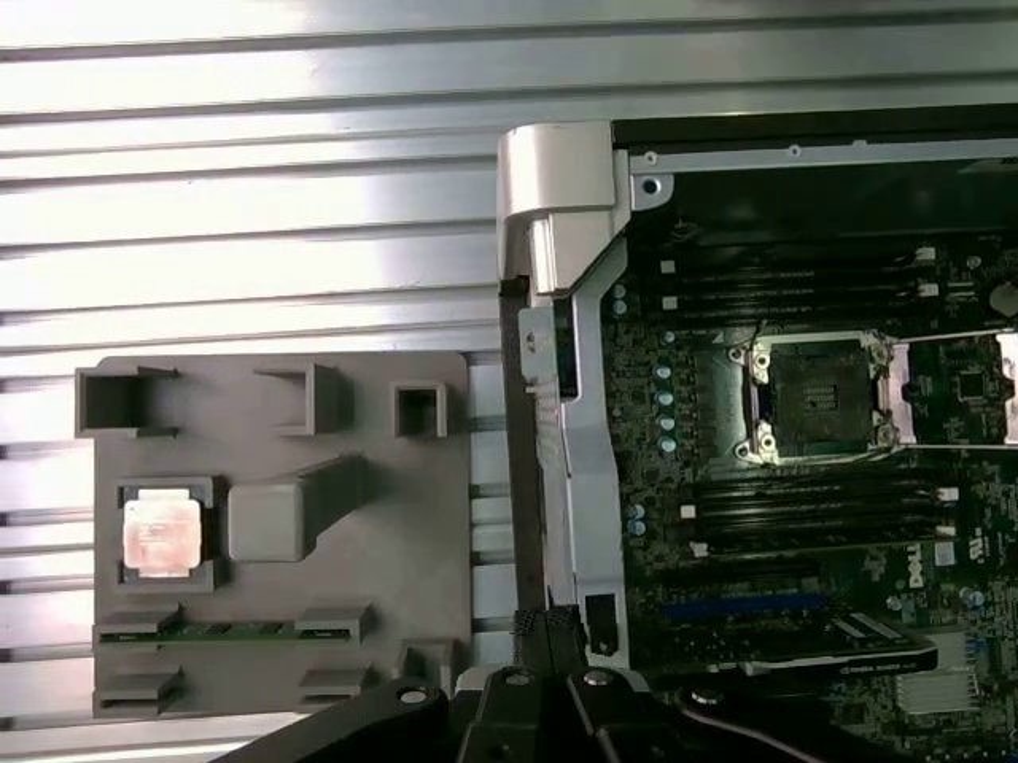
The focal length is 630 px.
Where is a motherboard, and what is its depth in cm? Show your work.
Pixel: (812, 393)
Endpoints: (809, 242), (809, 682)
Size in the image = 682 - 242 = 440 px
True size ≈ 23.6 cm
Depth = focal length * true size / size in the image = 630 * 23.6 / 440 = 33.8 cm
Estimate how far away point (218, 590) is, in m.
0.37
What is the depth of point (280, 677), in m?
0.36
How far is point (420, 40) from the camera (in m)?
0.38
